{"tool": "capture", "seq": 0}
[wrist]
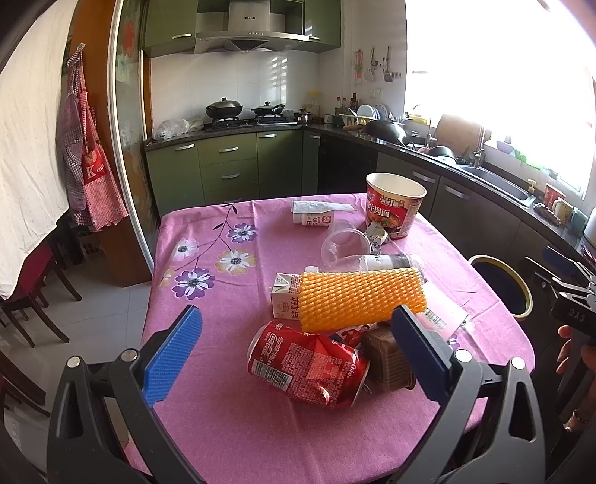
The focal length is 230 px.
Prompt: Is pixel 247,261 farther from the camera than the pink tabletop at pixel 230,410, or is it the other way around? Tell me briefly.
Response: Probably pixel 247,261.

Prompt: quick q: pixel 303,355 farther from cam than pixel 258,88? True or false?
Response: False

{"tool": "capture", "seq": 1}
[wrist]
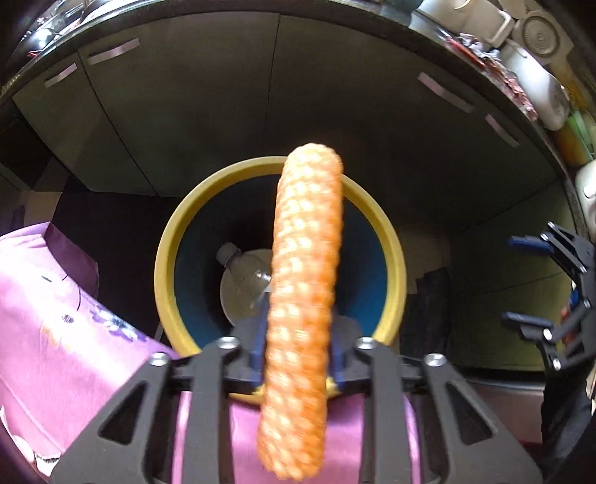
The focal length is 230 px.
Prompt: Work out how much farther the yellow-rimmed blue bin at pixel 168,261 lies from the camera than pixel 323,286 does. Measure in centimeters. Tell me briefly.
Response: by 7.6 centimetres

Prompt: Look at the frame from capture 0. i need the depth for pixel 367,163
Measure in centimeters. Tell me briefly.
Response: I'd say 118.4 centimetres.

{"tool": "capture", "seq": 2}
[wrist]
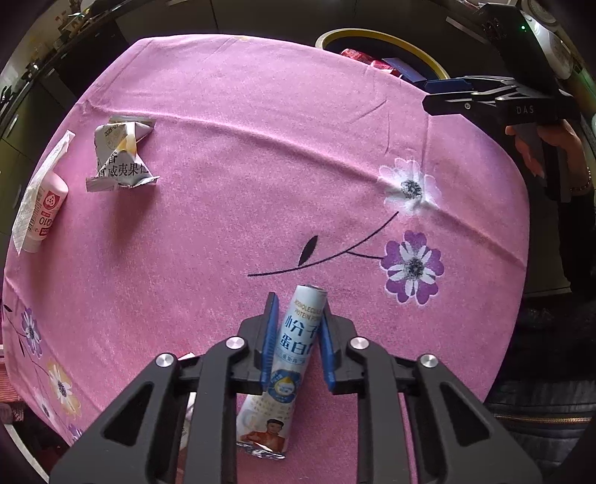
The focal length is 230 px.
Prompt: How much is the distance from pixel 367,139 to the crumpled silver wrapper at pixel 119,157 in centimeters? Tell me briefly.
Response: Close to 17.8 centimetres.

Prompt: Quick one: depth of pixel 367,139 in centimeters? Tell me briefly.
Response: About 15.1 centimetres from the camera.

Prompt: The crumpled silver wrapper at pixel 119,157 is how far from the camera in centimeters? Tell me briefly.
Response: Maybe 11.3 centimetres.

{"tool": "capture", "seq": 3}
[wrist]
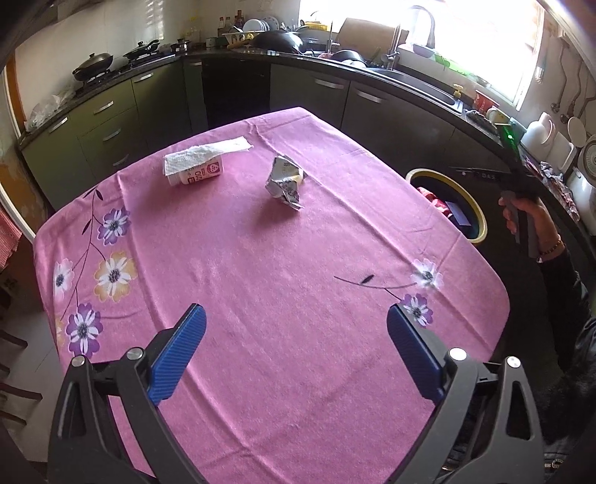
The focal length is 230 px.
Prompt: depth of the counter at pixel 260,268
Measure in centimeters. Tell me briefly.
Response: 23.7 centimetres from the camera.

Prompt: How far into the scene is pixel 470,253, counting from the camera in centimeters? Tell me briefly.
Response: Around 27.8 centimetres.

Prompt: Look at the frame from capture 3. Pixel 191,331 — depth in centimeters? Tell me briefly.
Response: Roughly 9.4 centimetres.

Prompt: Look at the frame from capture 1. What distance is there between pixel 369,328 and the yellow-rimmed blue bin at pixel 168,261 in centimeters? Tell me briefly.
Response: About 19.3 centimetres, straight-line.

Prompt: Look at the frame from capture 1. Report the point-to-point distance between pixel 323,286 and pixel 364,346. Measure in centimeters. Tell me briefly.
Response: Somewhere around 2.9 centimetres.

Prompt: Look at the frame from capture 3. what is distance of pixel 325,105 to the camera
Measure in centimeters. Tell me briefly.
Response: Somewhere near 78.5 centimetres.

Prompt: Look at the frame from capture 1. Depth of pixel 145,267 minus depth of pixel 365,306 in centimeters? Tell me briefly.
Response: Roughly 48.2 centimetres farther from the camera.

